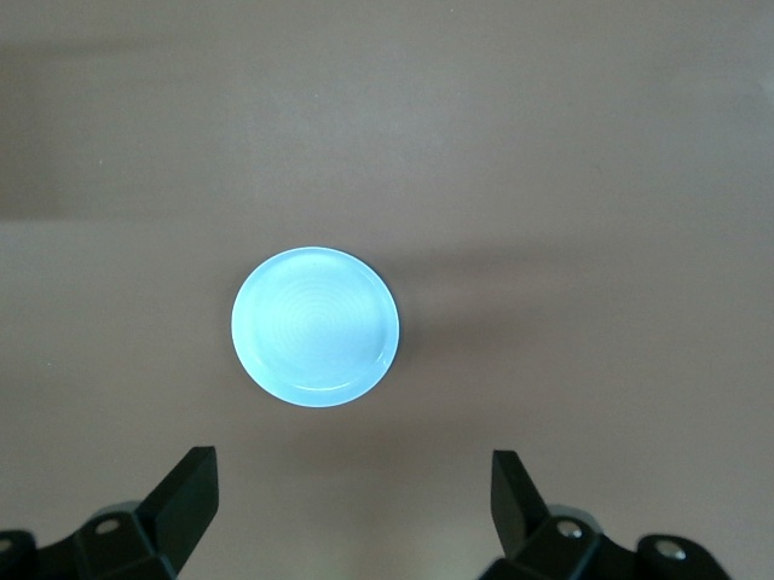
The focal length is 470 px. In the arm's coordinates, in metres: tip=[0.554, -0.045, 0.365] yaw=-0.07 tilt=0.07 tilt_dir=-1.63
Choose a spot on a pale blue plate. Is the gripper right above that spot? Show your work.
Pale blue plate: pixel (316, 329)
Where the gripper would land: (376, 284)
Offset right in the picture ≈ -0.071 m
Offset up in the picture ≈ -0.051 m
Picture right, in the arm's axes = (cos(yaw), sin(yaw)) = (cos(-0.07), sin(-0.07)) = (0.998, -0.070)
Picture up, in the arm's axes = (-sin(yaw), cos(yaw)) = (0.070, 0.998)
Move = offset right × picture right + offset up × picture up = -0.071 × (0.998, -0.070) + (-0.051) × (0.070, 0.998) = (-0.074, -0.046) m
Target = tip + move = (0.554, -0.045) + (-0.074, -0.046) = (0.480, -0.091) m
Length of the move = √((-0.074)² + (-0.046)²) = 0.087 m
Lined up (within 0.02 m)? 0.087 ≥ 0.02, so no
